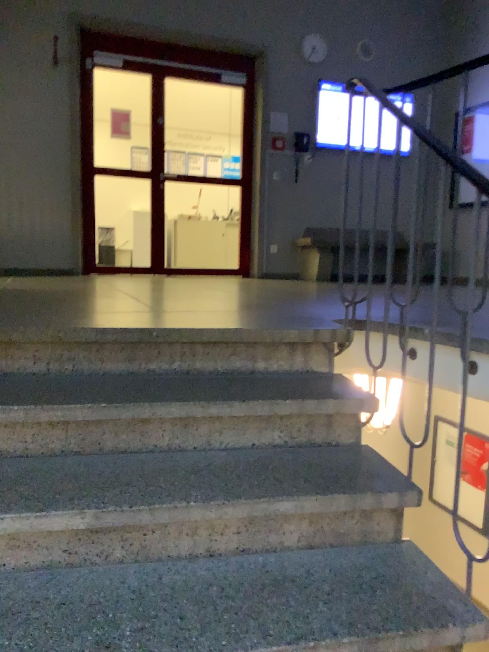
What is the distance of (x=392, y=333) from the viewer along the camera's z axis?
194cm

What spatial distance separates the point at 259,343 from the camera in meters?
1.92

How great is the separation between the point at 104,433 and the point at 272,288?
6.36 ft

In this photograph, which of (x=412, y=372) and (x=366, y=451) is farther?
(x=412, y=372)

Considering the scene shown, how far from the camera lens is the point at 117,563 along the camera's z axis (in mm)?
1312

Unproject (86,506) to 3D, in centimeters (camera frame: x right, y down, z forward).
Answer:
(-38, 45, 127)

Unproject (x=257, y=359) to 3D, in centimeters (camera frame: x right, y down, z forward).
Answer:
(5, 14, 191)

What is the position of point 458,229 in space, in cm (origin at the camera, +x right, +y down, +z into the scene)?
(56, -23, 138)

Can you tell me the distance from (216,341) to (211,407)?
34 cm

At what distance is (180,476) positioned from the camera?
1455 mm

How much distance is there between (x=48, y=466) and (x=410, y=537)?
3.50 ft

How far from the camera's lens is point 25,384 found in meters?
1.62

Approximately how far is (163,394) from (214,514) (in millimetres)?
434

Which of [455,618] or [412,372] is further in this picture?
[412,372]

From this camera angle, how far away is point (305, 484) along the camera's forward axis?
143cm

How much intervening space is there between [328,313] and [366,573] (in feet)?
3.74

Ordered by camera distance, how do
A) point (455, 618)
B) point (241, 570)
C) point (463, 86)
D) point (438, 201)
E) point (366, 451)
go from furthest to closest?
point (463, 86)
point (366, 451)
point (438, 201)
point (241, 570)
point (455, 618)

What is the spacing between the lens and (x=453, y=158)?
56.0 inches

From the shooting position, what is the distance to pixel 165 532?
1.34m

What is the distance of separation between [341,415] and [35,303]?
133cm

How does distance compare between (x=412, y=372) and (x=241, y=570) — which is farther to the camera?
(x=412, y=372)

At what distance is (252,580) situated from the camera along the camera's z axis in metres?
1.26

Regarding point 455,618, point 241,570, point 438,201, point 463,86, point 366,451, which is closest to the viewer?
point 455,618
